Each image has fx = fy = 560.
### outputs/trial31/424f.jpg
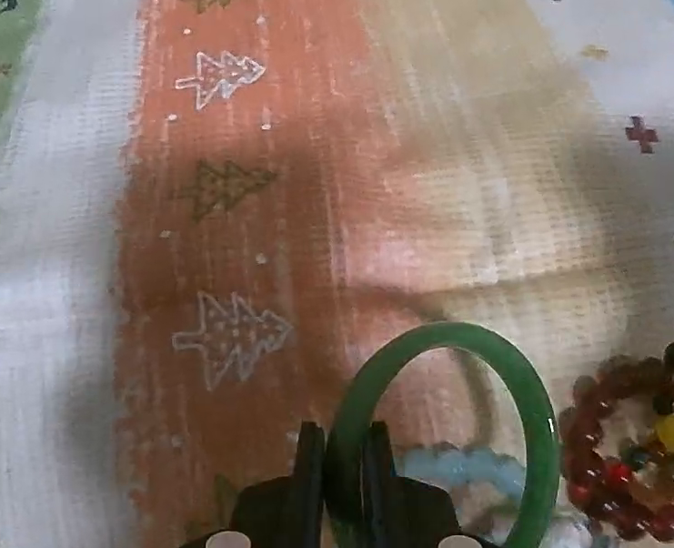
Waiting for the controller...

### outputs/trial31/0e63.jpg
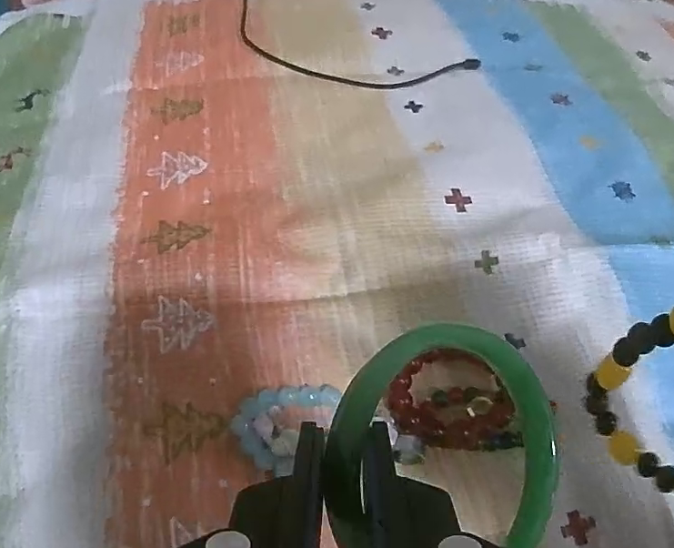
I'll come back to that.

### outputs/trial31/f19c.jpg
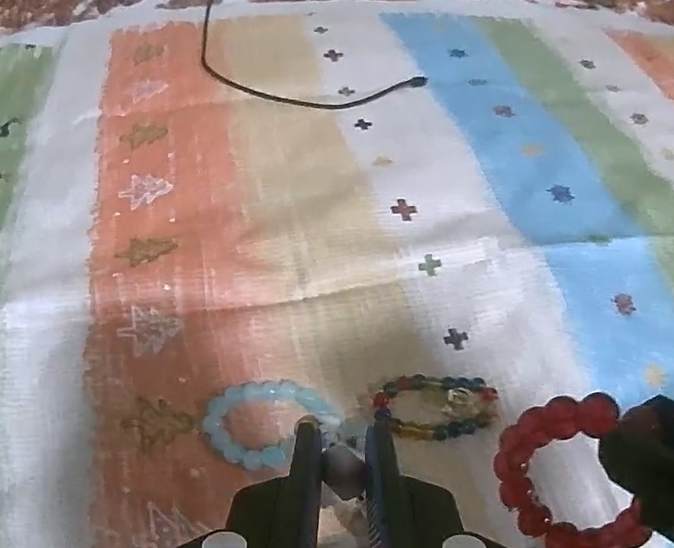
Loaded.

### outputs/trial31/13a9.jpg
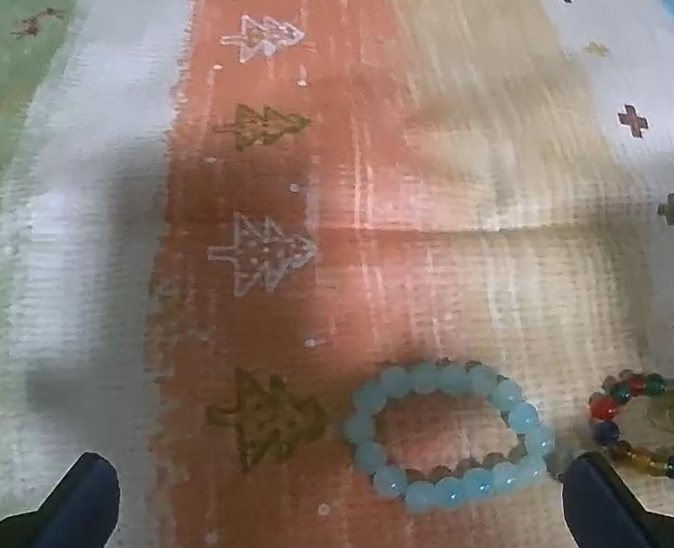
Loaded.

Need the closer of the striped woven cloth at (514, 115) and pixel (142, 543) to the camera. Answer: pixel (142, 543)
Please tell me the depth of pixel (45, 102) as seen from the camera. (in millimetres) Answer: 246 millimeters
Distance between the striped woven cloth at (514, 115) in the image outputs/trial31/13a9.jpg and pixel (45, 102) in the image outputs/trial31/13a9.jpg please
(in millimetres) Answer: 233 millimeters
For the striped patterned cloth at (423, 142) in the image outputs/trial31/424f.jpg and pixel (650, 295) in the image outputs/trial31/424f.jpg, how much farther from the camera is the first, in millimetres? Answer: 31 millimeters
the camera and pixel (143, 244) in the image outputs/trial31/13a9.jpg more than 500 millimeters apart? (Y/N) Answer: N
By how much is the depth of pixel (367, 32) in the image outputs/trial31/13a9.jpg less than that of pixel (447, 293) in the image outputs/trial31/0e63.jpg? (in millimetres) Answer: 55 millimeters
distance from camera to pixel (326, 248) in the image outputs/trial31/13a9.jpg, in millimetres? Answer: 220 millimeters
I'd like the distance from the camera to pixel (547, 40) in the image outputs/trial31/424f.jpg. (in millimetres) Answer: 257 millimeters
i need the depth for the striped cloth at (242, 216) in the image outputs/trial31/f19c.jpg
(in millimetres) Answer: 401 millimeters
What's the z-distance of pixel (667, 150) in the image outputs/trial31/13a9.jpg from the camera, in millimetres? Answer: 250 millimeters
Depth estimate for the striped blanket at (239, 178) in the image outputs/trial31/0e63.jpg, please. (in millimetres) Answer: 379 millimeters
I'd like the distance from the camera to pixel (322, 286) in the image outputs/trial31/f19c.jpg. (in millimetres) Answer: 367 millimeters
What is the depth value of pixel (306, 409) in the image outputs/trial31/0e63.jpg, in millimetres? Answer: 282 millimeters
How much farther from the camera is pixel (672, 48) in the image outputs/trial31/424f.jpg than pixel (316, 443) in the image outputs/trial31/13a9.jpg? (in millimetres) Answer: 73 millimeters
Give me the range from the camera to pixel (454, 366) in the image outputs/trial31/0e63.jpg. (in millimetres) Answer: 305 millimeters
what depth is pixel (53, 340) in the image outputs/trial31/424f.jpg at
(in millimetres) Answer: 187 millimeters
